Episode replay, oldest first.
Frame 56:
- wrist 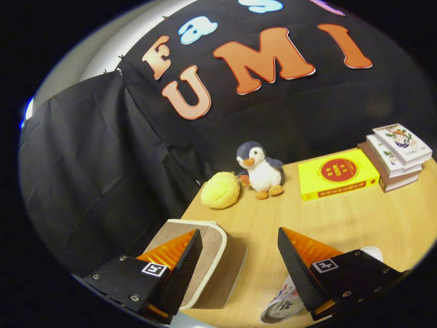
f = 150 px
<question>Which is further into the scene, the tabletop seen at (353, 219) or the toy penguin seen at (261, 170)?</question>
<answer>the toy penguin</answer>
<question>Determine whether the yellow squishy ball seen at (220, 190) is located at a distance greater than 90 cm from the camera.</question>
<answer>no</answer>
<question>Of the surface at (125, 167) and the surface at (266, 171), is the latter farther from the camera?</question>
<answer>no</answer>
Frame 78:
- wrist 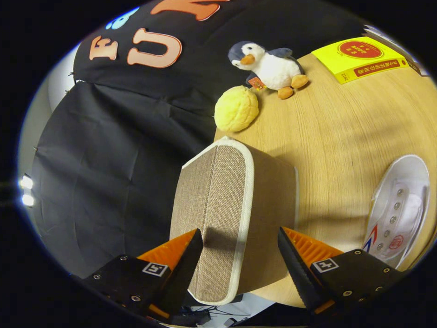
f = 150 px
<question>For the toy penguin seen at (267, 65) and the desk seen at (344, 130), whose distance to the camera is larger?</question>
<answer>the toy penguin</answer>
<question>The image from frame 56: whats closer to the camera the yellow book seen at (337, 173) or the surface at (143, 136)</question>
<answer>the yellow book seen at (337, 173)</answer>
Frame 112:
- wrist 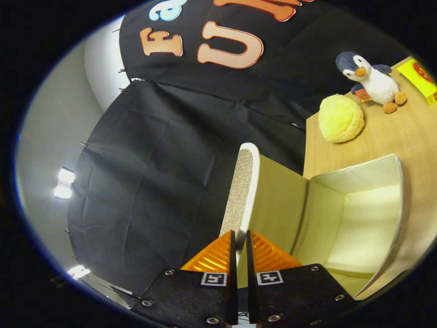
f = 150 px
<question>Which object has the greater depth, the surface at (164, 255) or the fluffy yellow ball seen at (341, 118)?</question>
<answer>the surface at (164, 255)</answer>
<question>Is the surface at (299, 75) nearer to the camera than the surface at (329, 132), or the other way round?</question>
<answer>the surface at (329, 132)</answer>
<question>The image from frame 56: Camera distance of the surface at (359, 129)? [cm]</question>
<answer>43.4 cm</answer>
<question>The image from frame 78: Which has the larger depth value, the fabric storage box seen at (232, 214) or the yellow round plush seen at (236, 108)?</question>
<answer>the yellow round plush</answer>
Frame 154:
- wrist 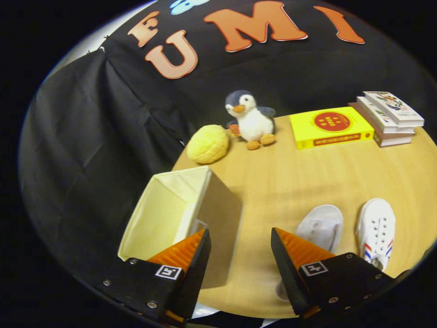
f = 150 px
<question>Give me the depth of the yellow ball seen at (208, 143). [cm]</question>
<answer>50.9 cm</answer>
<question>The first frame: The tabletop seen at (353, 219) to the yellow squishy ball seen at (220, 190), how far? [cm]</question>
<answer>45.7 cm</answer>
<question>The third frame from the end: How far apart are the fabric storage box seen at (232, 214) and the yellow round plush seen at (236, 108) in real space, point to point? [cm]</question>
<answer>34.5 cm</answer>
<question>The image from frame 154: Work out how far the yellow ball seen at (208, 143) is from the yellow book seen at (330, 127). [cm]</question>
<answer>40.1 cm</answer>
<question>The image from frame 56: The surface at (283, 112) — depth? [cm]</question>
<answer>59.1 cm</answer>
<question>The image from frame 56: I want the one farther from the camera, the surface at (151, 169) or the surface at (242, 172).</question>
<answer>the surface at (151, 169)</answer>
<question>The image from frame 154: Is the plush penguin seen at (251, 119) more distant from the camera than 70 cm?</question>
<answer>no</answer>
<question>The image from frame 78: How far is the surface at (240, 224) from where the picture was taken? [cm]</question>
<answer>14.8 cm</answer>
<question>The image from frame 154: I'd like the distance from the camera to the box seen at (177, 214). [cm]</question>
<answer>41.2 cm</answer>
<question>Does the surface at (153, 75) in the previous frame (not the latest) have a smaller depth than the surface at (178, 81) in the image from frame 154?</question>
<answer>no</answer>
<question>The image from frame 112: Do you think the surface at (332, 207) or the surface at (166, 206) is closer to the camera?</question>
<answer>the surface at (332, 207)</answer>
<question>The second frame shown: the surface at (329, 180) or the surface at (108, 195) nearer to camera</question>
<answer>the surface at (329, 180)</answer>
